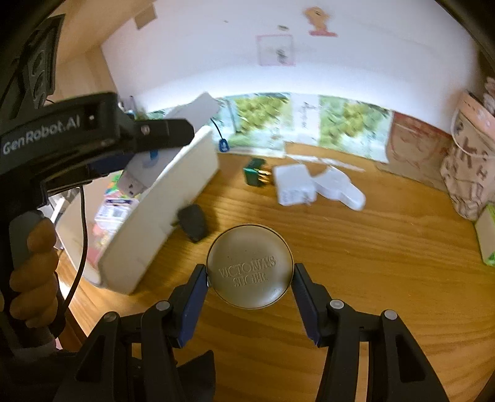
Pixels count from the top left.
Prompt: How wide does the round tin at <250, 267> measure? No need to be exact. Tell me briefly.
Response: 2 inches wide.

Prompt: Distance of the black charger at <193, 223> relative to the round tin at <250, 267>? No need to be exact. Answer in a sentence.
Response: They're about 7 inches apart.

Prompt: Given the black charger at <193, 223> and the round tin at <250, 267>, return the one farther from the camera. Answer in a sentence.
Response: The black charger is the more distant one.

